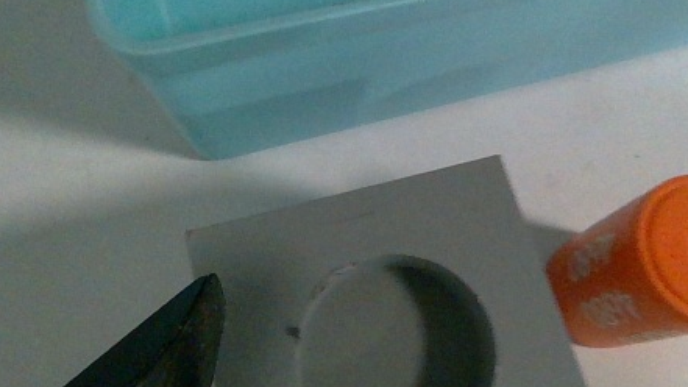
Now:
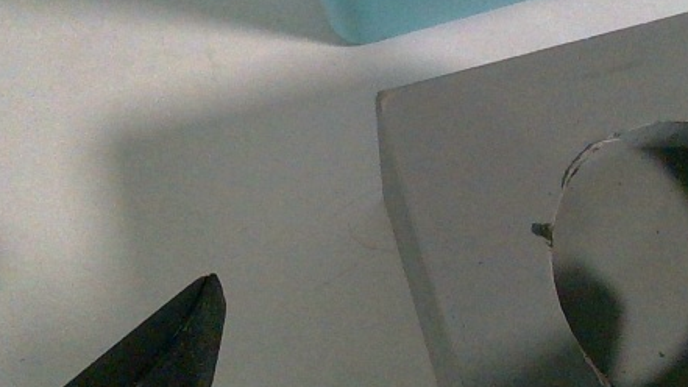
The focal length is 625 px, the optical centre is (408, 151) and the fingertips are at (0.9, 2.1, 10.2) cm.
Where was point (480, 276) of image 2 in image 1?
[244, 364]
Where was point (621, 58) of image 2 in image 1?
[361, 209]
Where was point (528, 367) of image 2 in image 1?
out of view
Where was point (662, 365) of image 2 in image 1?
out of view
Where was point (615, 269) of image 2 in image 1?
[355, 354]
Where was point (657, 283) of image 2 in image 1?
[386, 363]
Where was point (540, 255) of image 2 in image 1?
[289, 349]
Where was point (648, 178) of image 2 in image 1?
[386, 288]
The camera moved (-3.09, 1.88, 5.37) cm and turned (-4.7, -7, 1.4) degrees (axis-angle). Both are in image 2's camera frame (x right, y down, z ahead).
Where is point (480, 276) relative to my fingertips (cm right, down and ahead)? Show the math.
Match in image 1: (244, 364)
Lens distortion: small
Corrected for the turn = (244, 364) rotated by (4.7, 7, -1.4) degrees = (331, 307)
Parallax in x = 331 - 480 = -149 px
Pixels from centre = 331 - 408 = -77 px
Depth = (focal length × move right - pixels from centre × move ahead) / parallax = (625 × (-3.09) - (-77) × 5.37) / (-149) = (-1931.25 - (-413.49)) / (-149) = -1517.76 / (-149) = 10.2 cm
Right of the camera = (x - centre x) × depth / focal length = (480 - 408) × 10.2 / 625 = 1.2 cm
Down from the camera = (y - centre y) × depth / focal length = (276 - 151) × 10.2 / 625 = 2.0 cm
From the fingertips = (right, down, depth) - fingertips = (1.2, 2.0, 10.2) - (0.9, 2.1, 10.2) = (0.3, -0.1, 0.0) cm
Between the fingers? yes
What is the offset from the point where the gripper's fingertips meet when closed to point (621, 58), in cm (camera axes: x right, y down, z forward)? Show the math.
Match in image 1: (361, 209)
Lens distortion: small
Corrected for the turn = (361, 209) rotated by (4.7, 7, -1.4) degrees = (438, 158)
Parallax in x = 438 - 621 = -183 px
Pixels from centre = 438 - 408 = 30 px
Depth = (focal length × move right - pixels from centre × move ahead) / parallax = (625 × (-3.09) - 30 × 5.37) / (-183) = (-1931.25 - 161.1) / (-183) = -2092.35 / (-183) = 11.4 cm
Right of the camera = (x - centre x) × depth / focal length = (621 - 408) × 11.4 / 625 = 3.9 cm
Down from the camera = (y - centre y) × depth / focal length = (58 - 151) × 11.4 / 625 = -1.7 cm
From the fingertips = (right, down, depth) - fingertips = (3.9, -1.7, 11.4) - (0.9, 2.1, 10.2) = (3.0, -3.8, 1.2) cm
Between the fingers? no
